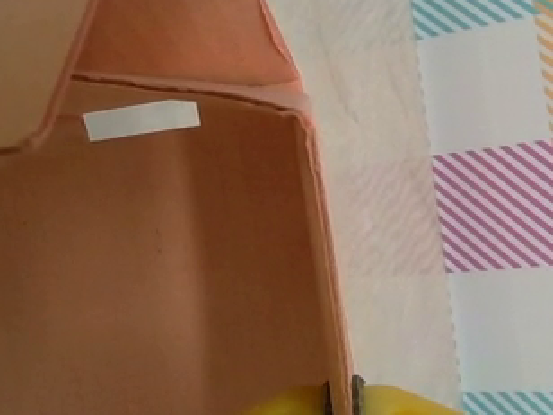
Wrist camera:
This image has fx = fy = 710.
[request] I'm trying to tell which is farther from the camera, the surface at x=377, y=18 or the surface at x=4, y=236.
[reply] surface at x=377, y=18
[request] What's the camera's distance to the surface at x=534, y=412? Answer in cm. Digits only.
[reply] 49.3
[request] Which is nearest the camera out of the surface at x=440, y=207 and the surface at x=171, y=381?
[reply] surface at x=171, y=381
